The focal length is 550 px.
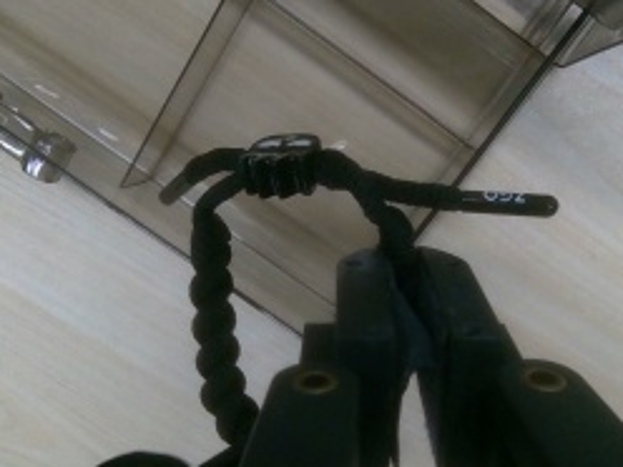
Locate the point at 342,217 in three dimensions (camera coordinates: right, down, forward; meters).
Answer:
(0.010, -0.005, 0.167)

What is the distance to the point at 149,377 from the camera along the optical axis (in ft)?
0.615

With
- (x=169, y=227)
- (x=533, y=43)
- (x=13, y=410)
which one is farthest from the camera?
(x=13, y=410)

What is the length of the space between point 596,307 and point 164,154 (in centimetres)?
14.1

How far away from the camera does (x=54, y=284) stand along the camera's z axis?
185mm

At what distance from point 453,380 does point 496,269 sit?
96 millimetres

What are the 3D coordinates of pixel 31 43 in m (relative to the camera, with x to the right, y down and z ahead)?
(-0.083, -0.056, 0.169)

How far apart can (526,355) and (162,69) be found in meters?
0.142

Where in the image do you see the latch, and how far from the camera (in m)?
(6, 124), 0.155 m

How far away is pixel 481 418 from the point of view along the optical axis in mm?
76

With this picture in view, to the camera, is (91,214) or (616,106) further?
(91,214)

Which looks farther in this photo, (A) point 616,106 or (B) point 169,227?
(B) point 169,227

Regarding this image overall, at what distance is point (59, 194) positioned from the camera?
7.02 inches

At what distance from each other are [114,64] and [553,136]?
13.0 cm

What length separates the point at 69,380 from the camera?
7.57 inches

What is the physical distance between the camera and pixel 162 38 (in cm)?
16.3

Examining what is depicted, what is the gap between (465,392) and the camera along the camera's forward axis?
0.075 meters

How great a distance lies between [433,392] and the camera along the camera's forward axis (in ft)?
0.266

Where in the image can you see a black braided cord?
(217, 320)
